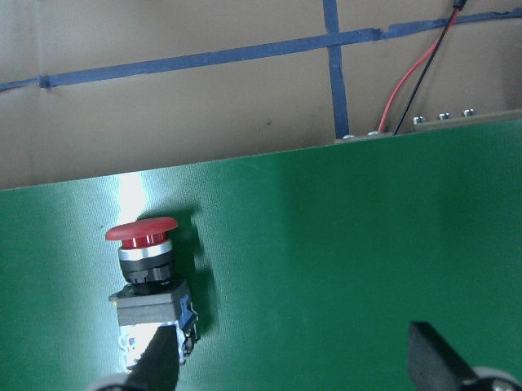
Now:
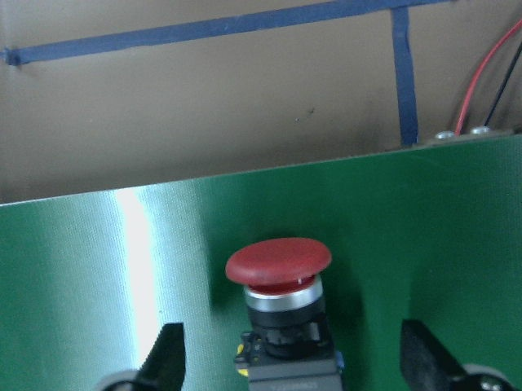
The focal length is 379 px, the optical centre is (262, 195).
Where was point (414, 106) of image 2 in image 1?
[346, 119]
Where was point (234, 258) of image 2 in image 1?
moved
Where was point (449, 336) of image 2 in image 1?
[352, 279]
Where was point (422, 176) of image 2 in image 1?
[330, 164]
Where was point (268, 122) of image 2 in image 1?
[236, 131]
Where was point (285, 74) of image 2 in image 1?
[249, 95]
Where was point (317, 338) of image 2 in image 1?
moved
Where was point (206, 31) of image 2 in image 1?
[190, 63]
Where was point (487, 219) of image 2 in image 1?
[376, 194]
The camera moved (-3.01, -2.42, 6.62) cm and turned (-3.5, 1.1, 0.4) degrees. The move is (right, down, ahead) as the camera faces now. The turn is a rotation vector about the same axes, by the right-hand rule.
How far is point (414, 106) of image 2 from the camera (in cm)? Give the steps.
Match in image 1: (346, 119)
Lens distortion: small
Corrected for the turn = (346, 119) rotated by (3.5, -1.1, -0.4) degrees = (339, 94)
Disparity in x = 339 − 414 = -75 px
Pixels from centre = 339 − 262 = 77 px
Depth = (focal length × move right − pixels from centre × move ahead) ÷ disparity = (379 × (-3.01) − 77 × 6.62) ÷ (-75) = (-1140.79 − 509.74) ÷ (-75) = -1650.53 ÷ (-75) = 22.0 cm
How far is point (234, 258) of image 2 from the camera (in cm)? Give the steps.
Match in image 1: it moved, so can't triangulate
Depth ≈ 15.2 cm
